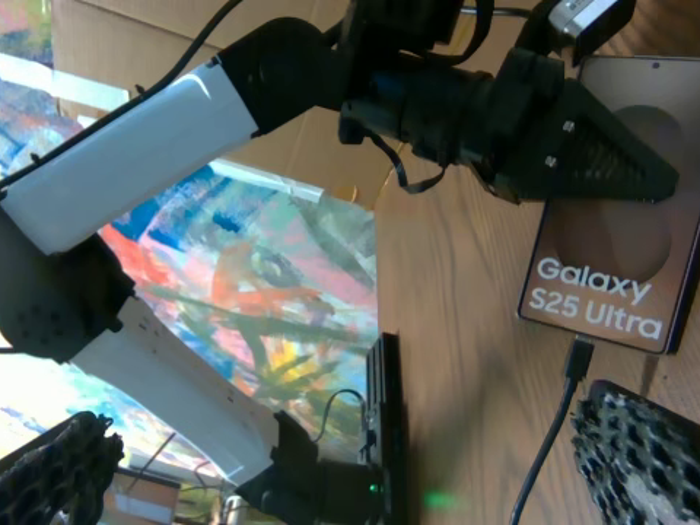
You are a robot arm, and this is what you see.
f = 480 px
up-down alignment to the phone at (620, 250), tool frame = down 3 cm
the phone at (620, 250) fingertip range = 23 cm
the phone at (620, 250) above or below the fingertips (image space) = above
